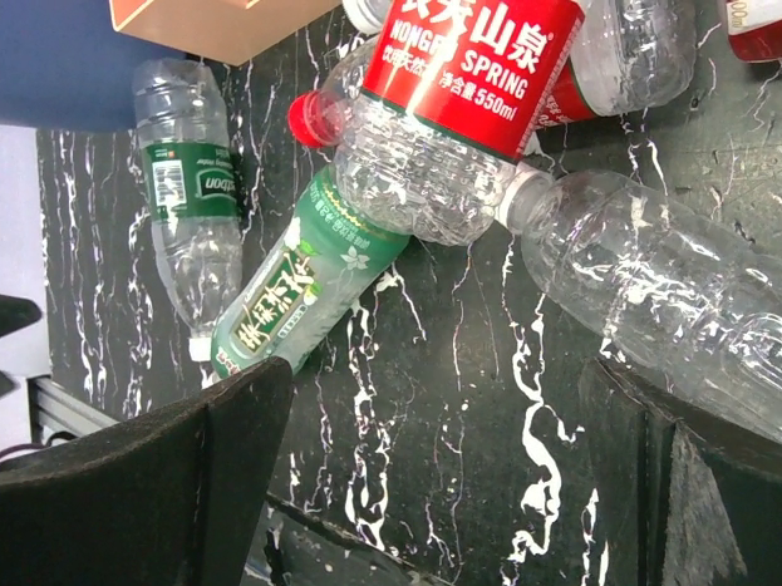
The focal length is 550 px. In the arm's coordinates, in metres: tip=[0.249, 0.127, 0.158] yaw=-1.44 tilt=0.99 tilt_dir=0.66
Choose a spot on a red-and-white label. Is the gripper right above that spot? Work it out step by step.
Red-and-white label: at (468, 59)
Where the gripper would land: (624, 323)
Error right in the image ≈ -0.005 m
Error up in the image ≈ 0.090 m
Image right, in the arm's axes = (cos(yaw), sin(yaw)) = (cos(-1.44), sin(-1.44)) = (0.130, -0.991)
Image up, in the arm's axes = (-sin(yaw), cos(yaw)) = (0.991, 0.130)
Move = error right × image right + error up × image up = -0.005 × (0.130, -0.991) + 0.090 × (0.991, 0.130) = (0.089, 0.017) m
New position = tip + move = (0.249, 0.127) + (0.089, 0.017) = (0.338, 0.144) m
Distance to move = √(0.089² + 0.017²) = 0.091 m
Lined up (within 0.02 m)? 0.091 ≥ 0.02, so no
